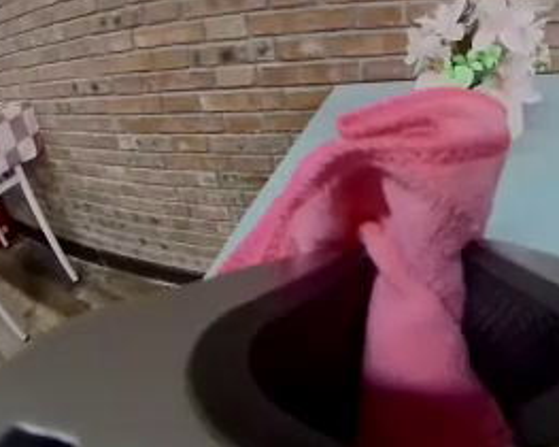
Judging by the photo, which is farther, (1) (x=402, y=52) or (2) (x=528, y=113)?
(1) (x=402, y=52)

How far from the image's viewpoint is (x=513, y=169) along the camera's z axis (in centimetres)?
29.5

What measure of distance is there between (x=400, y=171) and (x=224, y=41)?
0.735 metres

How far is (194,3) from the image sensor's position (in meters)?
0.641

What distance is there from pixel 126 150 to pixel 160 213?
9.07 inches

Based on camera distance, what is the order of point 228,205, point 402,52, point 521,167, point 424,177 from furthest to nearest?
point 228,205 → point 402,52 → point 521,167 → point 424,177

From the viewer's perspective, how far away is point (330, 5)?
0.539 meters

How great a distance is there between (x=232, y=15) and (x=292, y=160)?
0.440m

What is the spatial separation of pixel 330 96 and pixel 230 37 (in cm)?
28.5

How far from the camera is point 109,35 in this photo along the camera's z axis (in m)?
0.780

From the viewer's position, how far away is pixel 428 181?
0.227 feet

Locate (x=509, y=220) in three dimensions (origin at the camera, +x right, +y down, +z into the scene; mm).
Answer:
(201, 12, 251)

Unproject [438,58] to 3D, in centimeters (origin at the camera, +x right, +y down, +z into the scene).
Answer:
(15.7, -16.1, 26.6)

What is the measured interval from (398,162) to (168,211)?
3.597 ft

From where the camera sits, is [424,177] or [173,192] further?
[173,192]

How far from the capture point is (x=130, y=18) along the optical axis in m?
0.725

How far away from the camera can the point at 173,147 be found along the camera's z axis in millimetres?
923

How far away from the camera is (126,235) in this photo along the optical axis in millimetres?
1281

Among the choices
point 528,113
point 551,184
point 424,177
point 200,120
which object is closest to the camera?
point 424,177

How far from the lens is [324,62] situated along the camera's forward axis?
2.041 ft

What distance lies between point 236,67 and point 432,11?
461mm

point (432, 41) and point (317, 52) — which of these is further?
point (317, 52)

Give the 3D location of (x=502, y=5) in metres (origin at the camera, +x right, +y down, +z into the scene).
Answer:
(0.219, -0.209, 0.215)
